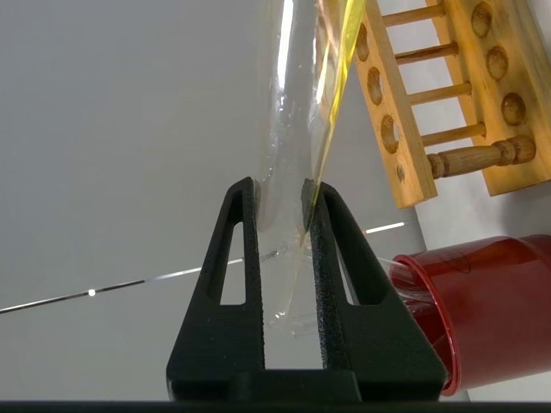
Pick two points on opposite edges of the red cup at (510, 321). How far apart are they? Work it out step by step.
True size: about 7.5 cm
Endpoints: (490, 238), (524, 376)
Apparent size = sqrt((524 - 490)^2 + (376 - 238)^2) = 142 px
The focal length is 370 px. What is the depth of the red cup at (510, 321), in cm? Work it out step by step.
Distance from the camera = focal length * true size / apparent size = 370 * 7.5 / 142 = 19.5 cm
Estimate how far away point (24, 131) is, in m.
0.437
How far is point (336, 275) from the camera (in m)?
0.089
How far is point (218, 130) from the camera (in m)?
0.433
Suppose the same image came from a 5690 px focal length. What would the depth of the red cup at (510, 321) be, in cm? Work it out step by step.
Distance from the camera = focal length * true size / apparent size = 5690 * 7.5 / 142 = 300.5 cm
